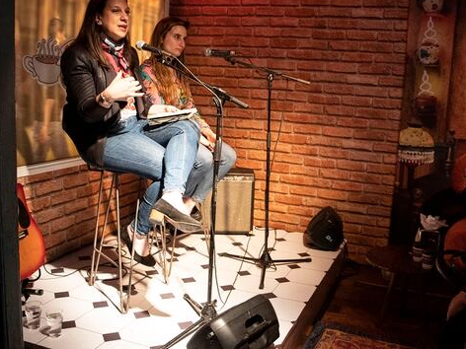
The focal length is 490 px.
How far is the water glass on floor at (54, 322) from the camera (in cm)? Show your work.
Opposite edges: (54, 311), (54, 337)
Actual size across the line of sight ≈ 14.4 cm
Apparent size = 337 − 311 = 26 px
Distance = focal length × actual size ÷ apparent size = 490 × 14.4 ÷ 26 = 271.4 cm
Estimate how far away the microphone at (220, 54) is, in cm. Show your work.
Opposite edges: (203, 52), (236, 54)
Actual size across the line of sight ≈ 18.2 cm
Apparent size = √((236 − 203)² + (54 − 52)²) = 33 px
Distance = focal length × actual size ÷ apparent size = 490 × 18.2 ÷ 33 = 270.2 cm
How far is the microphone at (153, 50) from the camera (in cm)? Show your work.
Opposite edges: (136, 41), (175, 58)
Actual size across the line of sight ≈ 18.9 cm
Apparent size = √((175 − 136)² + (58 − 41)²) = 43 px
Distance = focal length × actual size ÷ apparent size = 490 × 18.9 ÷ 43 = 215.4 cm
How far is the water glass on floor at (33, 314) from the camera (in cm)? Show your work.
Opposite edges: (33, 302), (32, 329)
Actual size across the line of sight ≈ 15.4 cm
Apparent size = √((33 − 32)² + (329 − 302)²) = 27 px
Distance = focal length × actual size ÷ apparent size = 490 × 15.4 ÷ 27 = 279.5 cm
